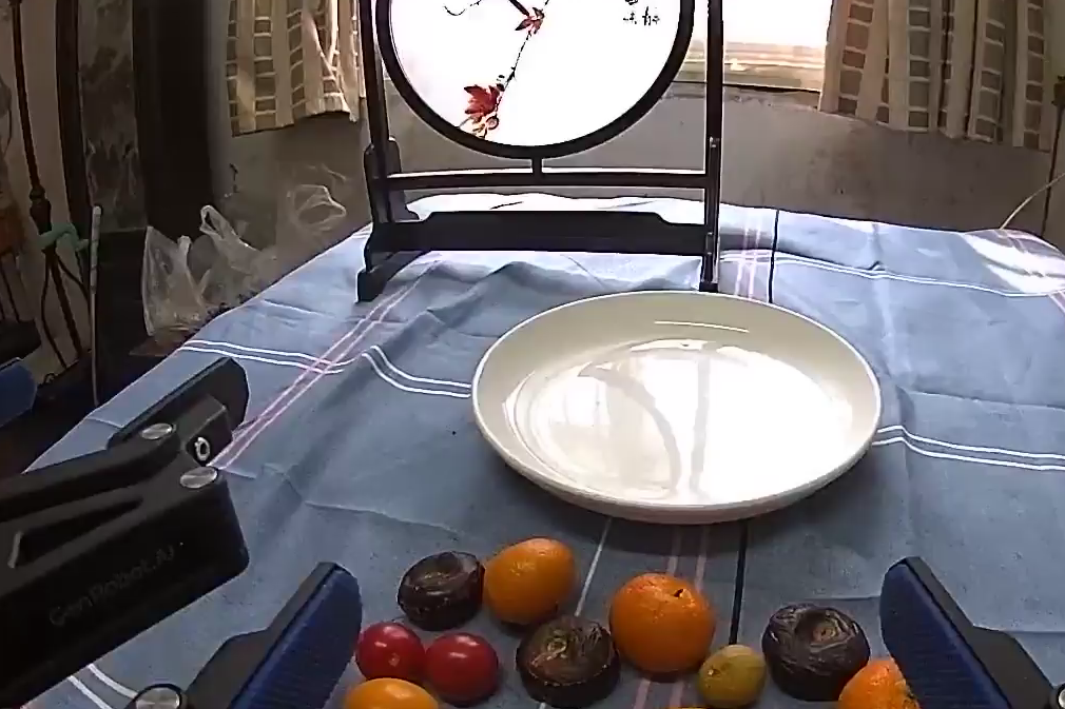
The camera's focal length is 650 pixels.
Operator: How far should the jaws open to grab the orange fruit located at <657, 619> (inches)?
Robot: 1.7 inches
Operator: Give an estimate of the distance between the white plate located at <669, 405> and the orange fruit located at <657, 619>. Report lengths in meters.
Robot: 0.197 meters
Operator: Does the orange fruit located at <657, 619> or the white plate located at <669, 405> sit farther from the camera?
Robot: The white plate
